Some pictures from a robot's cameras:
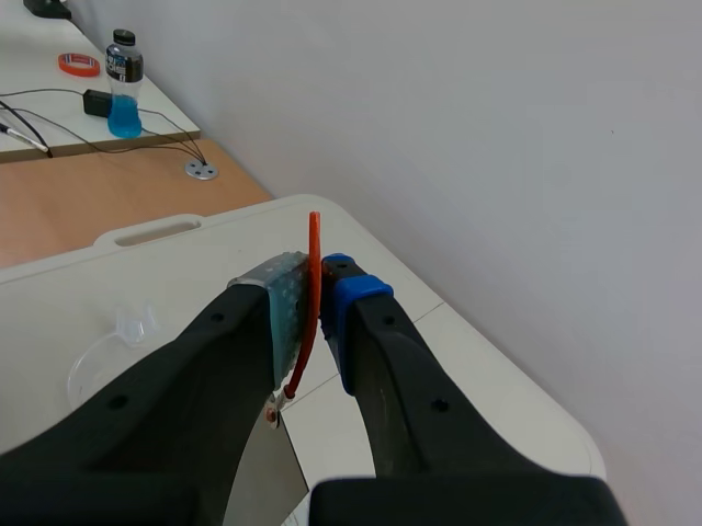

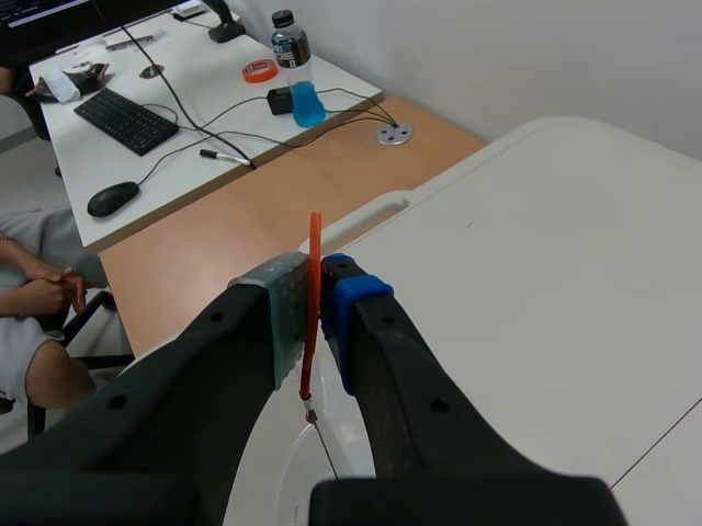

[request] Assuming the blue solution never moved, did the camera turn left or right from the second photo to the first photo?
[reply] Right
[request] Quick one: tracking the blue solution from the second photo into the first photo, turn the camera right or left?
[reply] Left
